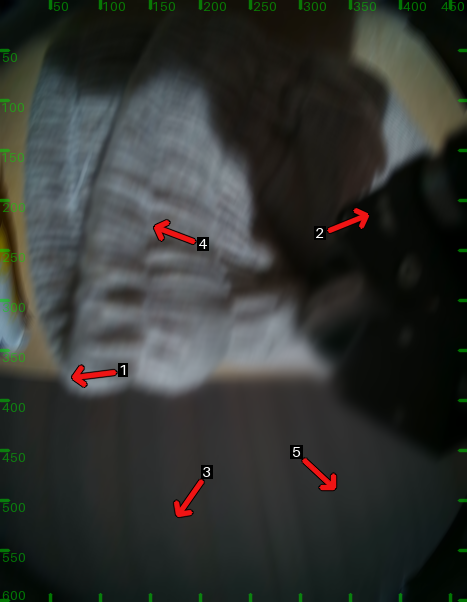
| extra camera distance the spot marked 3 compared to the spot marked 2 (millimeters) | 540 |
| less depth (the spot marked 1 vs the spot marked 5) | spot marked 1 |
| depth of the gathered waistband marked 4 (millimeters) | 80 |
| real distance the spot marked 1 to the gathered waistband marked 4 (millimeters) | 59 |
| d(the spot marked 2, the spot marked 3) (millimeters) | 890 |
